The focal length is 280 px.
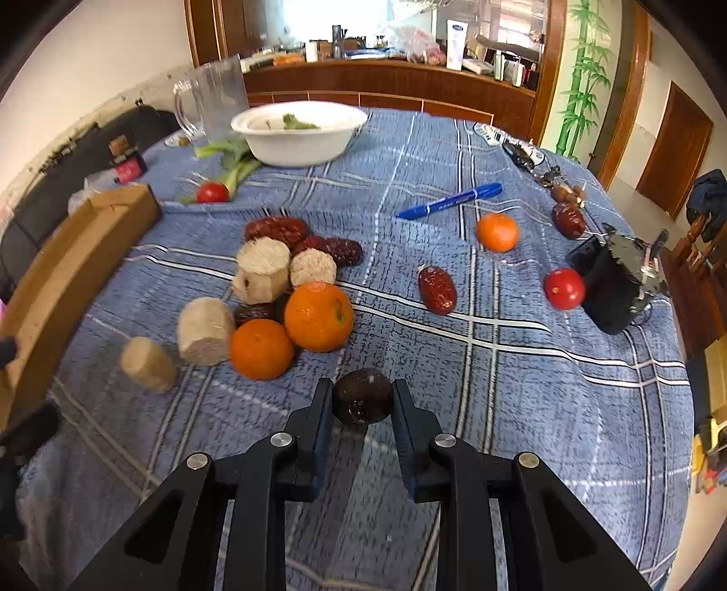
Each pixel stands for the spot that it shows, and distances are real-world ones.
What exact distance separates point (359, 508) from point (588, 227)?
313 millimetres

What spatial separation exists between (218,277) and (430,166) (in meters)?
0.24

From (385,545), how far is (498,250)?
0.654 ft

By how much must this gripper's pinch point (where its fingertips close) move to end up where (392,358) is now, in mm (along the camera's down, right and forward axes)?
(-13, 17, 17)

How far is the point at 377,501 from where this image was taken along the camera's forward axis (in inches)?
4.13

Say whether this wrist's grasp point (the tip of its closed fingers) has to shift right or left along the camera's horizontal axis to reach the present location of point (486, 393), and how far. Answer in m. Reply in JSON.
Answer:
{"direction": "right", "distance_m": 0.066}

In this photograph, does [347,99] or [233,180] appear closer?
[233,180]

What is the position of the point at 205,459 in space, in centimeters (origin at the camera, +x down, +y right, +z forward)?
(4.2, -4.4, 6.3)

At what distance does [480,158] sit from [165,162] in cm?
49.8

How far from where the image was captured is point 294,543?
0.09 meters

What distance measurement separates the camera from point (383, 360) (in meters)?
0.15

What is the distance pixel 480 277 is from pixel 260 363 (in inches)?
5.36

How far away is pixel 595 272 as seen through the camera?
14.5 cm

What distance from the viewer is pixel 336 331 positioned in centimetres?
13.2

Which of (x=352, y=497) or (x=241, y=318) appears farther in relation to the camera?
(x=241, y=318)

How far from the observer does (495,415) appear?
124 millimetres

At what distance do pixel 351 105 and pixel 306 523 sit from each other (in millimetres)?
954

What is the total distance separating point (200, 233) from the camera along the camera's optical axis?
211 millimetres

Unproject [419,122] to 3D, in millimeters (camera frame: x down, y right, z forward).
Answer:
(-293, 93, 350)

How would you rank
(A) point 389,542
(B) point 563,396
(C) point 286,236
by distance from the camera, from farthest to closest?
1. (C) point 286,236
2. (B) point 563,396
3. (A) point 389,542

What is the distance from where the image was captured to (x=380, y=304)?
16.6 cm

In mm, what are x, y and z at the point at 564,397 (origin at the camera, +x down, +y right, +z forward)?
(46, 113, 118)

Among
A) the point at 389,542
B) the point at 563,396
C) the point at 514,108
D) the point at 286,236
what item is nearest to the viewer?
the point at 389,542

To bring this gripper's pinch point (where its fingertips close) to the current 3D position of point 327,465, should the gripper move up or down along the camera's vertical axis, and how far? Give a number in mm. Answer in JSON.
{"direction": "down", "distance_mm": 34}

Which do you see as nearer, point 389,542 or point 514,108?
point 389,542

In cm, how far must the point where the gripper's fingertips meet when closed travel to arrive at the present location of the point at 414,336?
4.5

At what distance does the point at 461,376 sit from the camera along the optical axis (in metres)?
0.14
